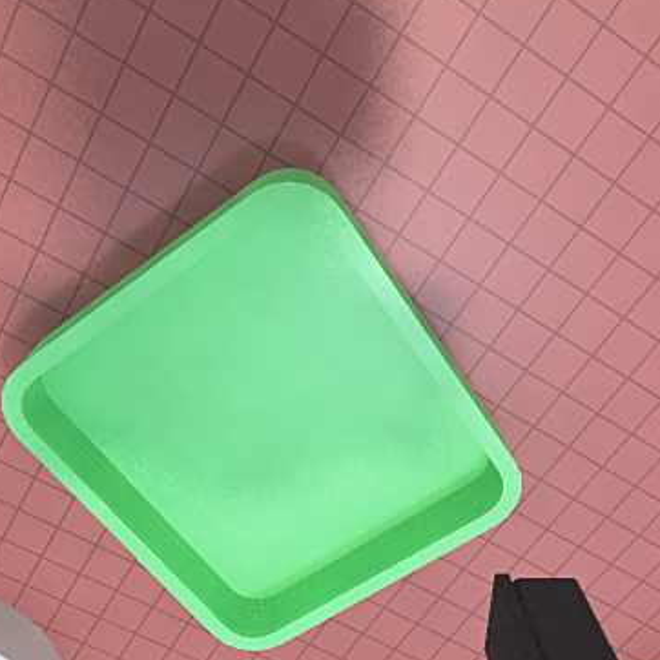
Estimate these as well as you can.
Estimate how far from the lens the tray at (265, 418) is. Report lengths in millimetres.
Roughly 276 millimetres from the viewpoint.
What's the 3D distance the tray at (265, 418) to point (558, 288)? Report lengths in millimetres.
I get 112 millimetres.
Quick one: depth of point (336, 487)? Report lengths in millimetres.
287 millimetres from the camera.
